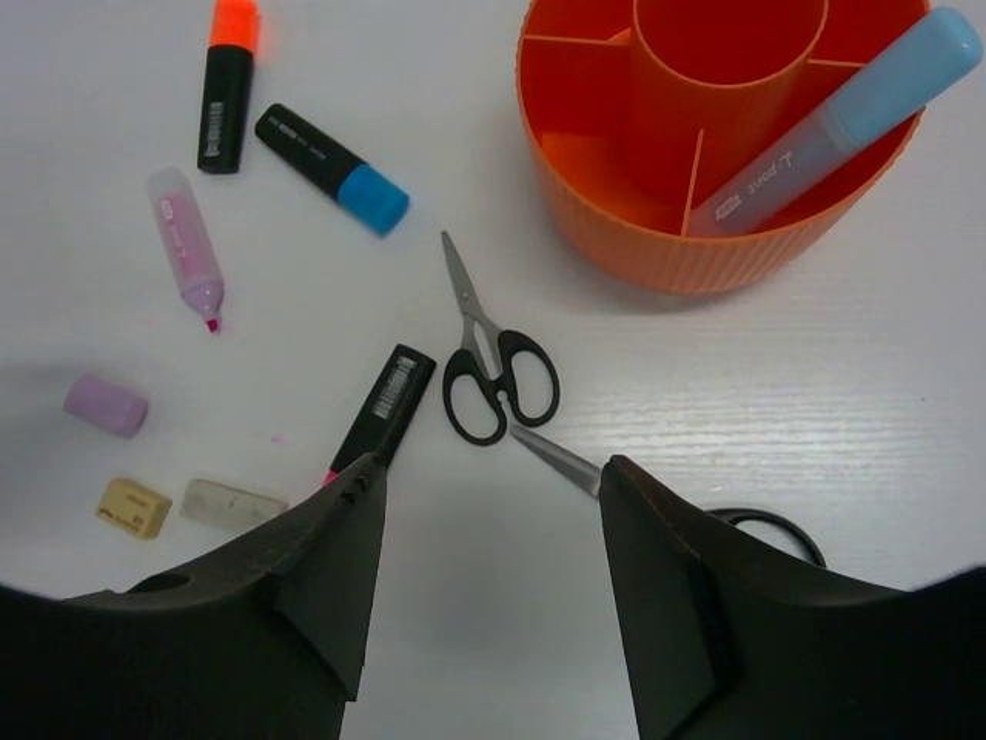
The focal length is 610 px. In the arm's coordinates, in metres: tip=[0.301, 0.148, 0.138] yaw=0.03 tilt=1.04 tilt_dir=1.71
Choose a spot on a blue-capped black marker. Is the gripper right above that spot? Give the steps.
Blue-capped black marker: pixel (341, 173)
Spot straight below the gripper: (551, 478)
Offset right in the picture ≈ -0.107 m
Offset up in the picture ≈ 0.161 m
Picture right, in the arm's axes = (cos(yaw), sin(yaw)) = (cos(0.03), sin(0.03)) = (1.000, 0.030)
Picture up, in the arm's axes = (-sin(yaw), cos(yaw)) = (-0.030, 1.000)
Move = offset right × picture right + offset up × picture up = -0.107 × (1.000, 0.030) + 0.161 × (-0.030, 1.000) = (-0.112, 0.158) m
Target = tip + move = (0.301, 0.148) + (-0.112, 0.158) = (0.189, 0.306) m
Distance to move = √((-0.112)² + 0.158²) = 0.194 m
Lined up (within 0.02 m)? 0.194 ≥ 0.02, so no
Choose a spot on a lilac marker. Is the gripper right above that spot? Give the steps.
Lilac marker: pixel (170, 188)
Spot straight below the gripper: (551, 478)
Offset right in the picture ≈ -0.217 m
Offset up in the picture ≈ 0.168 m
Picture right, in the arm's axes = (cos(yaw), sin(yaw)) = (cos(0.03), sin(0.03)) = (1.000, 0.030)
Picture up, in the arm's axes = (-sin(yaw), cos(yaw)) = (-0.030, 1.000)
Move = offset right × picture right + offset up × picture up = -0.217 × (1.000, 0.030) + 0.168 × (-0.030, 1.000) = (-0.222, 0.161) m
Target = tip + move = (0.301, 0.148) + (-0.222, 0.161) = (0.079, 0.309) m
Distance to move = √((-0.222)² + 0.161²) = 0.274 m
Lined up (within 0.02 m)? 0.274 ≥ 0.02, so no
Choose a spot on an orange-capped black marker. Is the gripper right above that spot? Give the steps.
Orange-capped black marker: pixel (238, 70)
Spot straight below the gripper: (551, 478)
Offset right in the picture ≈ -0.175 m
Offset up in the picture ≈ 0.233 m
Picture right, in the arm's axes = (cos(yaw), sin(yaw)) = (cos(0.03), sin(0.03)) = (1.000, 0.030)
Picture up, in the arm's axes = (-sin(yaw), cos(yaw)) = (-0.030, 1.000)
Move = offset right × picture right + offset up × picture up = -0.175 × (1.000, 0.030) + 0.233 × (-0.030, 1.000) = (-0.182, 0.228) m
Target = tip + move = (0.301, 0.148) + (-0.182, 0.228) = (0.119, 0.376) m
Distance to move = √((-0.182)² + 0.228²) = 0.292 m
Lined up (within 0.02 m)? 0.292 ≥ 0.02, so no
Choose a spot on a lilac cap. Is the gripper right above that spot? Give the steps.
Lilac cap: pixel (103, 404)
Spot straight below the gripper: (551, 478)
Offset right in the picture ≈ -0.243 m
Offset up in the picture ≈ 0.040 m
Picture right, in the arm's axes = (cos(yaw), sin(yaw)) = (cos(0.03), sin(0.03)) = (1.000, 0.030)
Picture up, in the arm's axes = (-sin(yaw), cos(yaw)) = (-0.030, 1.000)
Move = offset right × picture right + offset up × picture up = -0.243 × (1.000, 0.030) + 0.040 × (-0.030, 1.000) = (-0.244, 0.033) m
Target = tip + move = (0.301, 0.148) + (-0.244, 0.033) = (0.057, 0.181) m
Distance to move = √((-0.244)² + 0.033²) = 0.246 m
Lined up (within 0.02 m)? 0.246 ≥ 0.02, so no
